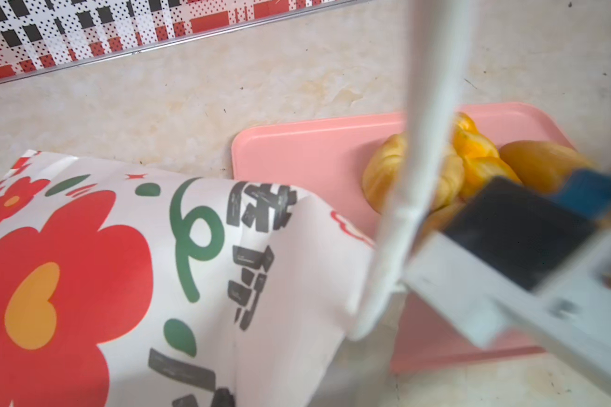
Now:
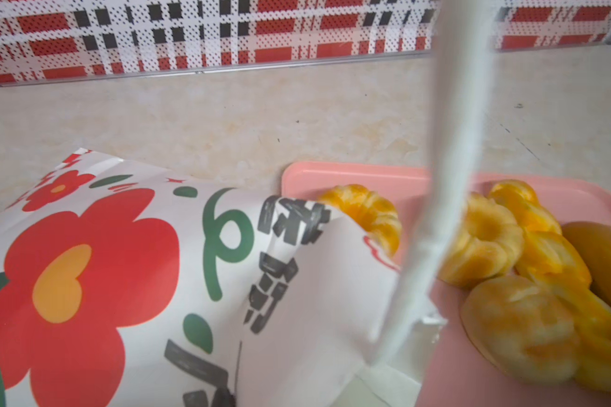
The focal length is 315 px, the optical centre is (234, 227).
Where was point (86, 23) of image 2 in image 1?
[2, 17]
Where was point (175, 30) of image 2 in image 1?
[101, 11]
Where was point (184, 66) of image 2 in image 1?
[119, 48]
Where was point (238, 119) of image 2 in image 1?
[181, 95]
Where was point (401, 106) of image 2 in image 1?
[343, 56]
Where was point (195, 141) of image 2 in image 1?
[139, 125]
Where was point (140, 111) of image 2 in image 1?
[79, 103]
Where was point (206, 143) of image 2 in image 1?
[151, 126]
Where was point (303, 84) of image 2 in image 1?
[243, 49]
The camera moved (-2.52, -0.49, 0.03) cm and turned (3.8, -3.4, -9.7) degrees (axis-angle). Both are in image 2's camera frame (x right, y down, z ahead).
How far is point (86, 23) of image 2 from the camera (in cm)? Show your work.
In image 1: (2, 17)
Lens distortion: small, but non-square pixels can throw off triangulation
Depth ≈ 47.9 cm
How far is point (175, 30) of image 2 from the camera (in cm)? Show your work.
In image 1: (101, 11)
Lens distortion: small, but non-square pixels can throw off triangulation
Depth ≈ 51.1 cm
